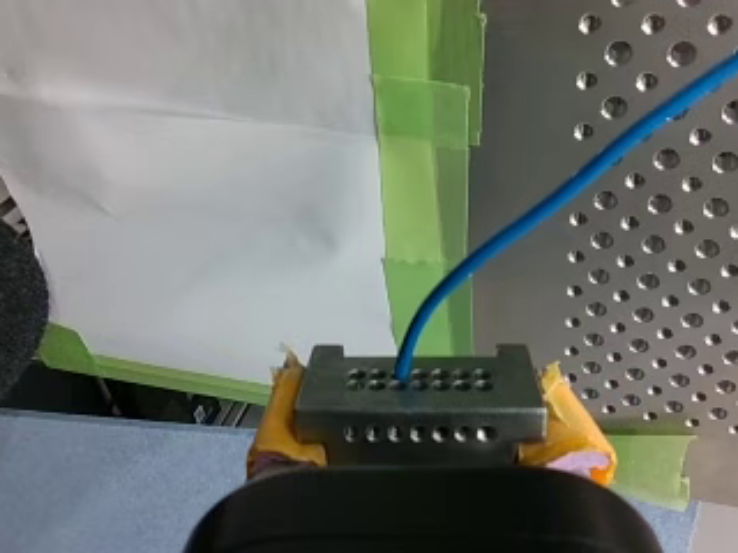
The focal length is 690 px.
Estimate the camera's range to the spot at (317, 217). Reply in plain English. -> 13.4in or so.
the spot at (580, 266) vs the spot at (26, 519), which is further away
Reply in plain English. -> The spot at (26, 519), I'd say.
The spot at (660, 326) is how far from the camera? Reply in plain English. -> It's 12.2in away.
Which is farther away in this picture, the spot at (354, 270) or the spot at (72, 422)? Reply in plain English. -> I think the spot at (72, 422).
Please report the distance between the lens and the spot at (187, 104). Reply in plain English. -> It's 12.9in away.
